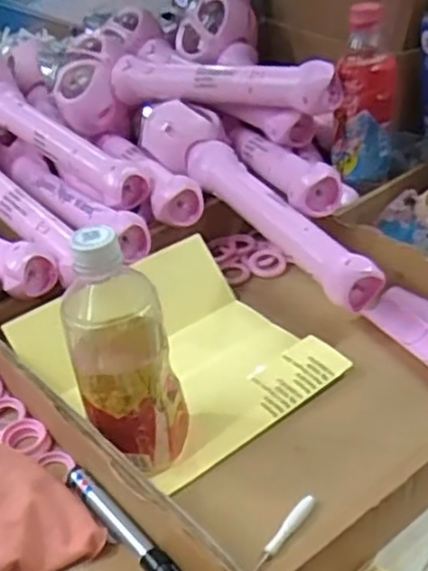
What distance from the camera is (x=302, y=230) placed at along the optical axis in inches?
25.59

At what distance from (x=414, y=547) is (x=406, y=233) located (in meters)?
0.356

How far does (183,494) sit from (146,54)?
554 mm

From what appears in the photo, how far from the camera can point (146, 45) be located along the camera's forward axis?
0.876 metres

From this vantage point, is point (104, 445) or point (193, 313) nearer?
point (104, 445)

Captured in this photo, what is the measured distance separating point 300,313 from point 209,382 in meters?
0.122

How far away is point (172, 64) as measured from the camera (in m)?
0.832

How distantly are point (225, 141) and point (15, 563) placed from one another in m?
0.487

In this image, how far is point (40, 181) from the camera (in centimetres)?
78.0

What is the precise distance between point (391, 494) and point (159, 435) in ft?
0.538

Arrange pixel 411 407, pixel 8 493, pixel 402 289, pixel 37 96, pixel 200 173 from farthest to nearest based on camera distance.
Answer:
pixel 37 96 → pixel 200 173 → pixel 402 289 → pixel 411 407 → pixel 8 493

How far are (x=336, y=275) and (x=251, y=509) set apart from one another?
223 millimetres

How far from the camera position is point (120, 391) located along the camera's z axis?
46.7 centimetres

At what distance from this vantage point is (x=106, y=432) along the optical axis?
491 mm

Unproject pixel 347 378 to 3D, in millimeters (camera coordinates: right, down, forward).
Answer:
(107, 75, 573)

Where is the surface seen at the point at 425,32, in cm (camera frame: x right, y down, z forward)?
(21.5, -25.5, 76.8)

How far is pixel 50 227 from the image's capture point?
664 mm

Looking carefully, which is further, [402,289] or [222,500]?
[402,289]

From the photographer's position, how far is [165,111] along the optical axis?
777 mm

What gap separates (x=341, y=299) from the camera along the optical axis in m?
0.613

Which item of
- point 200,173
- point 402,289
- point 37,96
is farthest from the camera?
point 37,96

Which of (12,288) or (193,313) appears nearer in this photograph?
(12,288)

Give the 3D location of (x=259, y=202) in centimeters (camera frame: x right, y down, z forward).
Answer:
(4.3, -7.7, 69.2)
